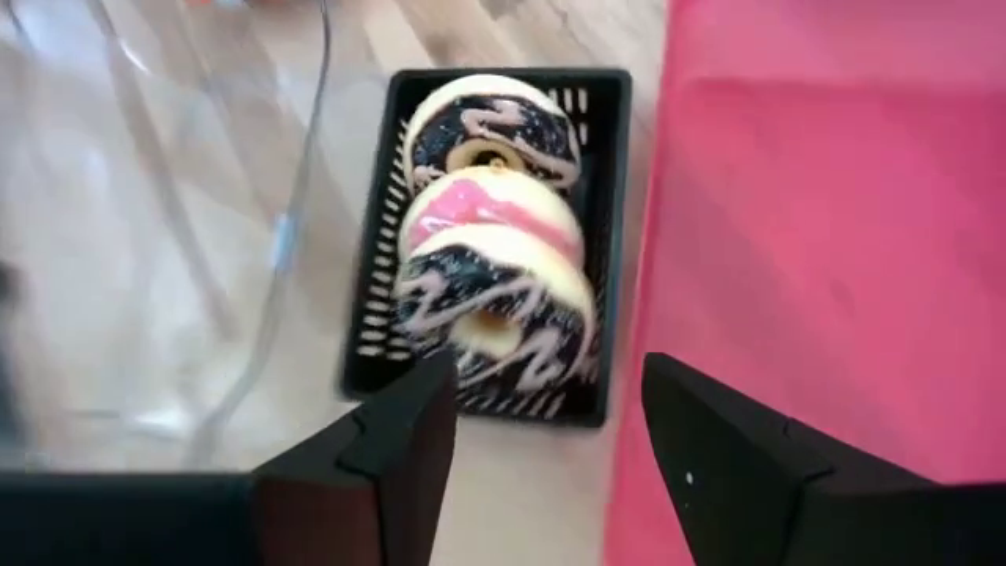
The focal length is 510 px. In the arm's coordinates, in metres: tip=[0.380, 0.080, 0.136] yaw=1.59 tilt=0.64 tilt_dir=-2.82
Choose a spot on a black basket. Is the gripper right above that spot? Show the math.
Black basket: at (605, 236)
Where the gripper would land: (582, 390)
Error right in the picture ≈ 0.011 m
Error up in the picture ≈ 0.063 m
Picture right, in the arm's axes = (cos(yaw), sin(yaw)) = (cos(1.59), sin(1.59)) = (-0.019, 1.000)
Picture up, in the arm's axes = (-sin(yaw), cos(yaw)) = (-1.000, -0.019)
Move = error right × picture right + error up × picture up = 0.011 × (-0.019, 1.000) + 0.063 × (-1.000, -0.019) = (-0.063, 0.010) m
Target = tip + move = (0.380, 0.080) + (-0.063, 0.010) = (0.317, 0.090) m
Distance to move = √((-0.063)² + 0.010²) = 0.064 m
Lined up (within 0.02 m)? 0.064 ≥ 0.02, so no
